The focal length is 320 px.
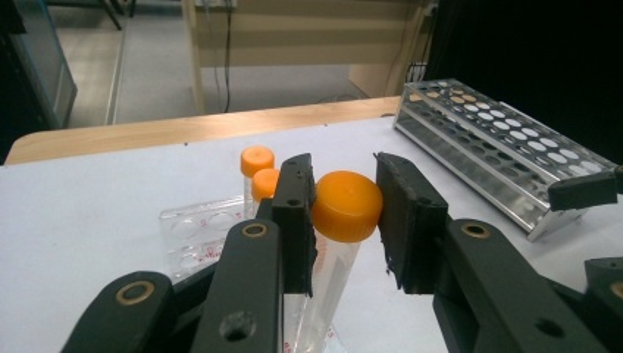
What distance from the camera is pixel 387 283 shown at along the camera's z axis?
0.278 meters

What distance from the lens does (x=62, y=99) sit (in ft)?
4.837

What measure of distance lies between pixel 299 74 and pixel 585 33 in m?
1.791

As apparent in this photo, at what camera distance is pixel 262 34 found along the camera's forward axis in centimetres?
146.0

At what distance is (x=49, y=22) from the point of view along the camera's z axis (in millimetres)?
1448

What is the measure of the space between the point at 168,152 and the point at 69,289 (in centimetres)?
18.6

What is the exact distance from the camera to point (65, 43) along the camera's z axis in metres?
2.428

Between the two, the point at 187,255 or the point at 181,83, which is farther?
the point at 181,83

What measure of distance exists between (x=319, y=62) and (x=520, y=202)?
1451 mm

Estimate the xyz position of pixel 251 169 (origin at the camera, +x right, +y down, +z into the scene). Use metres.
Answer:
(-0.036, -0.004, 0.193)

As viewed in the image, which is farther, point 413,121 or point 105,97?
point 105,97

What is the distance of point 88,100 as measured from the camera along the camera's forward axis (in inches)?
70.85

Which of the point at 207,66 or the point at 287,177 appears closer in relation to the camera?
the point at 287,177

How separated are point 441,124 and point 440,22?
119.4 cm

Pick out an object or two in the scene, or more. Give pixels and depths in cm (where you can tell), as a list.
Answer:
- metal rack (507, 147): 34.1 cm
- orange cap (347, 205)

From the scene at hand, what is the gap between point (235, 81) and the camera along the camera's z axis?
2.214m

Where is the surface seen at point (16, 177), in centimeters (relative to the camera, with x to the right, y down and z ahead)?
(-30.1, 0.0, 32.4)

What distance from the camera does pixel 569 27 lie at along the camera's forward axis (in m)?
0.979
